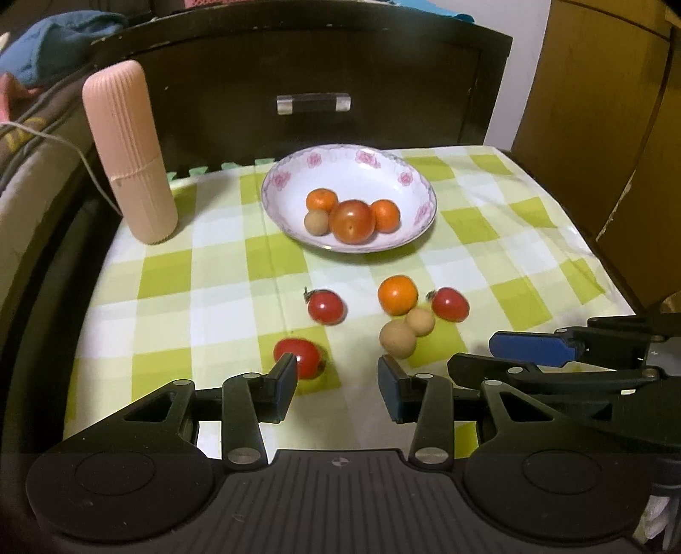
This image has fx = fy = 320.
Less than 0.086 meters from the camera: is that where pixel (251, 505) is? Reply YES or NO.
Answer:
YES.
Quick one: depth of pixel (270, 414)? Measure in meters.
Answer:
Pixel (270, 414) has a depth from the camera of 0.105 meters.
Depth estimate for pixel (284, 396), please. Measure in meters.
Answer:
From the viewpoint of this photo, pixel (284, 396) is 0.113 meters away.
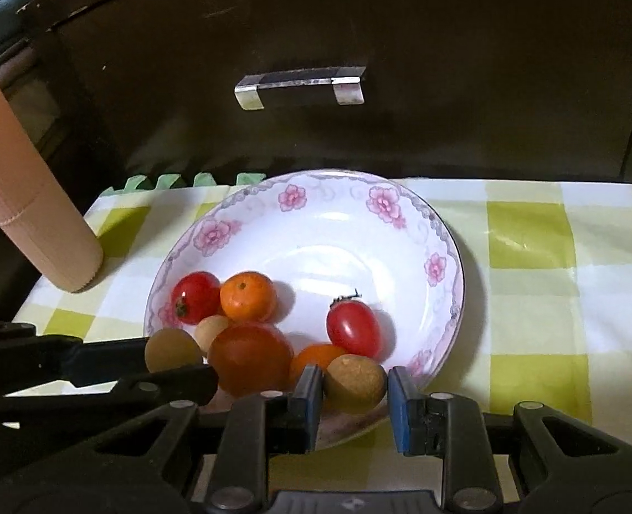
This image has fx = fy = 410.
Less than 0.1 meters from the camera: is that where pixel (491, 393) is? Reply YES or NO.
Answer:
NO.
Quick one: depth of pixel (336, 137)? Measure in meters.
Answer:
Pixel (336, 137) has a depth from the camera of 0.298 meters.
Depth estimate for pixel (377, 432), please. Measure in meters.
Answer:
From the viewpoint of this photo, pixel (377, 432) is 0.194 meters away.
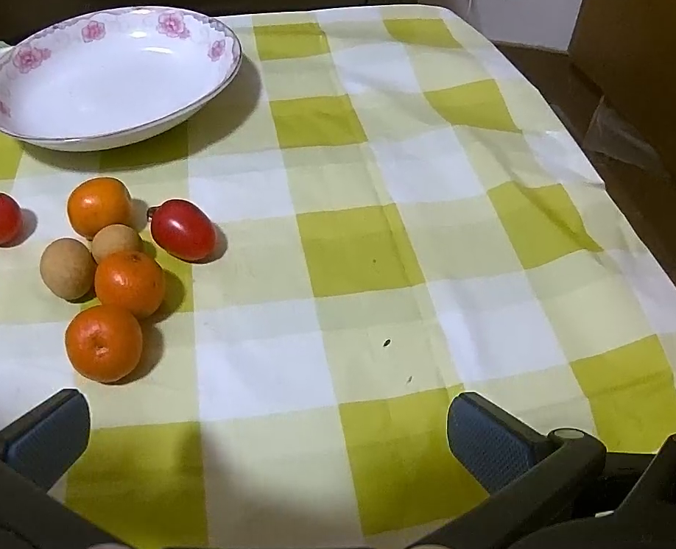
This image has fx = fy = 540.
Less than 0.96 meters from the camera: is that where pixel (515, 78) is? Reply YES or NO.
Answer:
YES.
Quick one: depth of pixel (46, 152)? Measure in meters.
Answer:
Pixel (46, 152) has a depth from the camera of 0.314 meters.
Depth estimate for pixel (44, 48), please. Measure in meters.
Answer:
From the viewpoint of this photo, pixel (44, 48) is 0.356 meters away.
